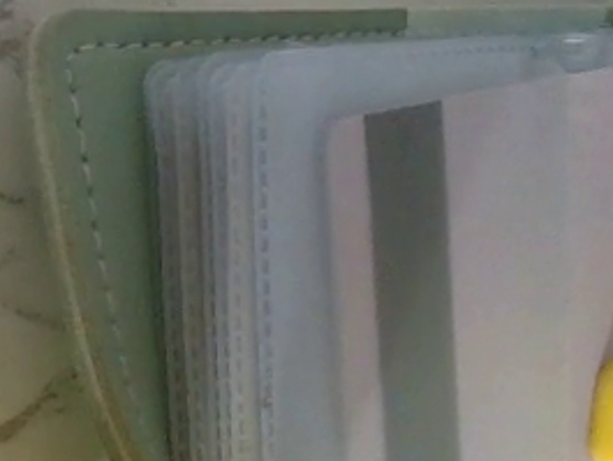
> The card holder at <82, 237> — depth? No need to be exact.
9 cm
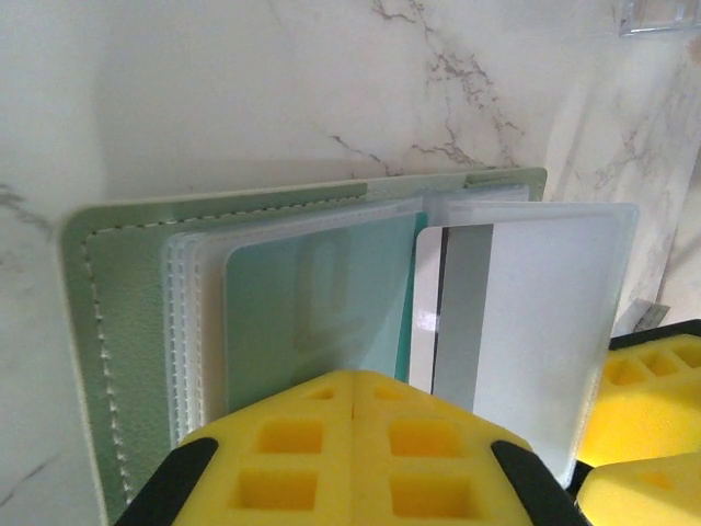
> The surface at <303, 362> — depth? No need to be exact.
8 cm
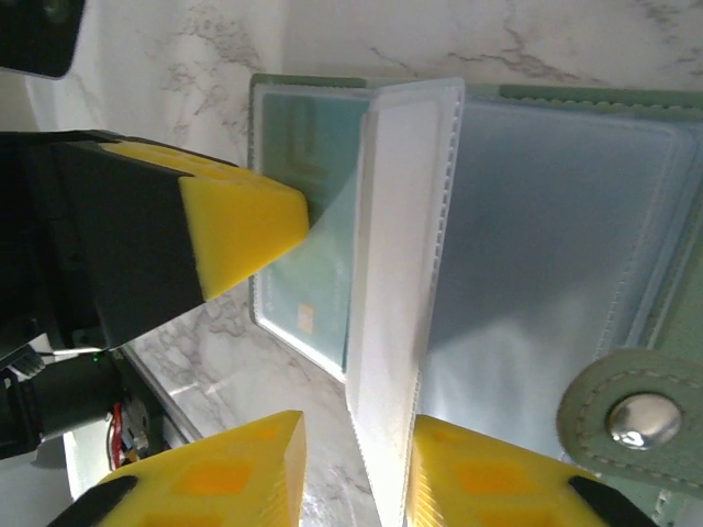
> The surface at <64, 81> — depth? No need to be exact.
37 cm
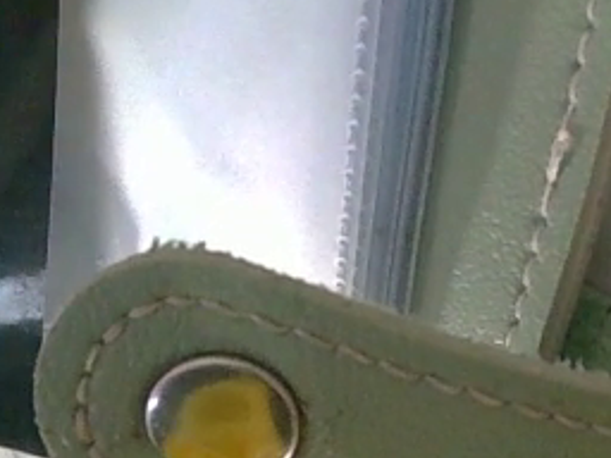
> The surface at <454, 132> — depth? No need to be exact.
8 cm
